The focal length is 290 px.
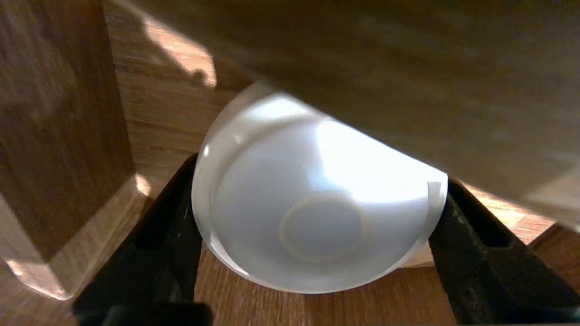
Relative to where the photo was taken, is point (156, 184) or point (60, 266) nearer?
point (60, 266)

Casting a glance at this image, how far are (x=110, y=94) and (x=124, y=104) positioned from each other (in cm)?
1.1

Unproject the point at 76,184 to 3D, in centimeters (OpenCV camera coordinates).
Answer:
(-8.5, 0.8, 11.5)

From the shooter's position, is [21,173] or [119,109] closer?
[21,173]

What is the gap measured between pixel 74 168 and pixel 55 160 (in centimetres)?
1.1

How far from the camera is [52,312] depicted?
11.5 centimetres

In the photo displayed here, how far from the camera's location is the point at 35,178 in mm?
94

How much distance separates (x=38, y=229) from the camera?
0.099 m

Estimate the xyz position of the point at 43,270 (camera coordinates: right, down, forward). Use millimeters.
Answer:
(-93, 40, 108)

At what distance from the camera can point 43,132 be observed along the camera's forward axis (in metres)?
0.093

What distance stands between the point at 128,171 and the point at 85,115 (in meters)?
0.048

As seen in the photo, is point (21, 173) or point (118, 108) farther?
point (118, 108)

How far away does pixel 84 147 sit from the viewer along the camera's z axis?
4.54 inches

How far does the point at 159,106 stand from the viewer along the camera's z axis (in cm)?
13.5

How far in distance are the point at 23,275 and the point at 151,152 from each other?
7.0cm

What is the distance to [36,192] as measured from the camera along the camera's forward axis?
9.5 centimetres

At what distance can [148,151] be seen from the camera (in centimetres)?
15.1

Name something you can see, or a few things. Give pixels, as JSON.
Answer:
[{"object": "white bowl", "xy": [317, 213]}]
